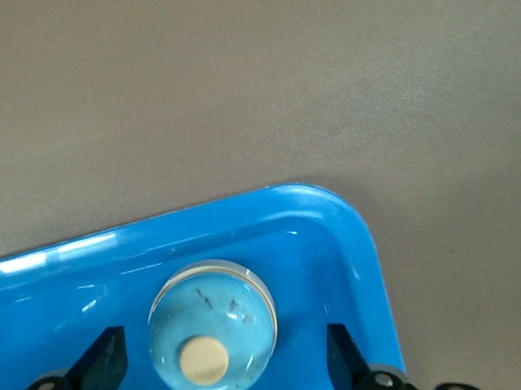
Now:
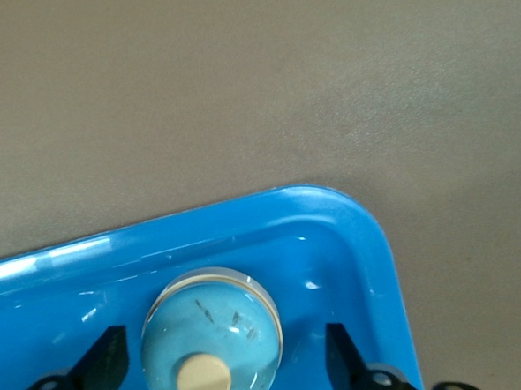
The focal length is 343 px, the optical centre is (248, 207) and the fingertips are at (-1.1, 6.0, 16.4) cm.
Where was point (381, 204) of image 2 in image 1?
[369, 200]
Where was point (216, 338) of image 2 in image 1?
[215, 323]
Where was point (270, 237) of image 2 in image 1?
[266, 231]
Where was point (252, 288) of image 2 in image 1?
[250, 278]
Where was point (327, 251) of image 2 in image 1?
[316, 244]
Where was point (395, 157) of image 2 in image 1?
[381, 157]
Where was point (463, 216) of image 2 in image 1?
[445, 211]
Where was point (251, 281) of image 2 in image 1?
[249, 273]
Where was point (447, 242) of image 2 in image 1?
[430, 235]
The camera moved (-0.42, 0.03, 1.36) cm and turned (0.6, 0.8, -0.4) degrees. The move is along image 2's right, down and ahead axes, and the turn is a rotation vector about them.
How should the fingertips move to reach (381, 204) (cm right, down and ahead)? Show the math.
Same point in image 1: (369, 200)
Lens distortion: small, but there's too little parallax to triangulate reliably
Depth by eye ~ 16.4 cm
Right of the camera = (x - centre x) * depth / focal length = (381 - 248) * 16.4 / 343 = 6.4 cm
Down from the camera = (y - centre y) * depth / focal length = (204 - 207) * 16.4 / 343 = -0.1 cm
From the fingertips = (right, down, depth) - fingertips = (6.4, -0.1, 16.4) - (-1.1, 6.0, 16.4) = (7.5, -6.1, 0.0) cm
Between the fingers? no
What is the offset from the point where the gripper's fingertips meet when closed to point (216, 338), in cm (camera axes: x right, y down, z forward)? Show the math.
Same point in image 1: (215, 323)
Lens distortion: small
Corrected for the turn = (215, 323) rotated by (-0.6, -0.8, 0.4) degrees = (209, 327)
Parallax in y = 327 - 338 = -11 px
Pixels from centre = 327 - 207 = 120 px
Depth = (focal length * move down - pixels from centre * move ahead) / parallax = (343 * 0.03 - 120 * 1.36) / (-11) = (10.29 - 163.2) / (-11) = -152.91 / (-11) = 13.9 cm
Right of the camera = (x - centre x) * depth / focal length = (216 - 248) * 13.9 / 343 = -1.3 cm
Down from the camera = (y - centre y) * depth / focal length = (338 - 207) * 13.9 / 343 = 5.3 cm
From the fingertips = (right, down, depth) - fingertips = (-1.3, 5.3, 13.9) - (-1.1, 6.0, 16.4) = (-0.2, -0.7, -2.5) cm
Between the fingers? yes
